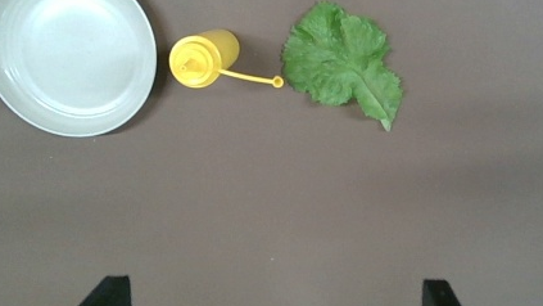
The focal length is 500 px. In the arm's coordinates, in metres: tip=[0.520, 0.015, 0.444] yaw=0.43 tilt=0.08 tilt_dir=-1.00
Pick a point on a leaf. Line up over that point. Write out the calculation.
Leaf: pixel (334, 50)
Going straight down, the gripper lands at: (296, 87)
Gap right in the image ≈ 0.044 m
Gap up in the image ≈ 0.044 m
Image right, in the arm's axes = (cos(yaw), sin(yaw)) = (cos(0.43), sin(0.43)) = (0.909, 0.417)
Image up, in the arm's axes = (-sin(yaw), cos(yaw)) = (-0.417, 0.909)
Move = gap right * image right + gap up * image up = 0.044 * (0.909, 0.417) + 0.044 * (-0.417, 0.909) = (0.022, 0.058) m
Target = tip + move = (0.520, 0.015) + (0.022, 0.058) = (0.542, 0.073) m
Length of the move = sqrt(0.022^2 + 0.058^2) = 0.062 m
Already lined up (within 0.02 m)? 0.062 >= 0.02, so no
